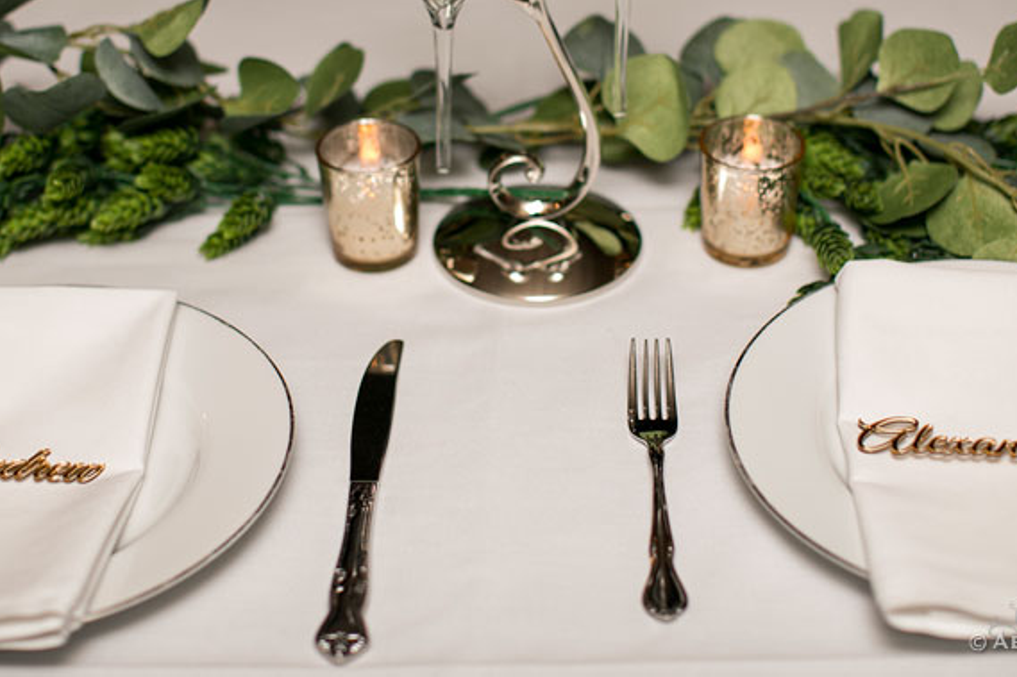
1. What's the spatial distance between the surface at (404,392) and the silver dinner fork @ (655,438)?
15.3 cm
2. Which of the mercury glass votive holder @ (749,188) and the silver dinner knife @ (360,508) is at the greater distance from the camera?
the mercury glass votive holder
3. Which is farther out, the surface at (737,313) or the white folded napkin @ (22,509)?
the surface at (737,313)
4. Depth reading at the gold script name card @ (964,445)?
92.1 cm
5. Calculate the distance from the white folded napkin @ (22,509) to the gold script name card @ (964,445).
48.6 cm
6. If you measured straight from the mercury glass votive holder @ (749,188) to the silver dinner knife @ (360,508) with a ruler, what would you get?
33.2 cm
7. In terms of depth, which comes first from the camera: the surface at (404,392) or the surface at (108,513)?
the surface at (108,513)
